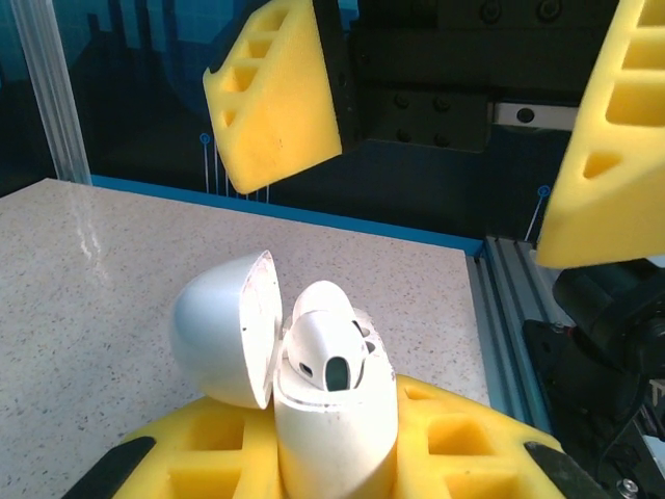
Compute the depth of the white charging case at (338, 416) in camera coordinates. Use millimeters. Estimated at 57 millimeters.
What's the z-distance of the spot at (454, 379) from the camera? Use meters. The camera is 0.38 meters from the spot at (454, 379).
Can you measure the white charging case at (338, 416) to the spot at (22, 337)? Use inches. It's about 17 inches.
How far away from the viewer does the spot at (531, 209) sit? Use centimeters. Maybe 60 centimeters.
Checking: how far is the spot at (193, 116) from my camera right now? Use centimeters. 65 centimeters or so.
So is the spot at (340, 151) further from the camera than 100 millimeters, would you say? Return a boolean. True
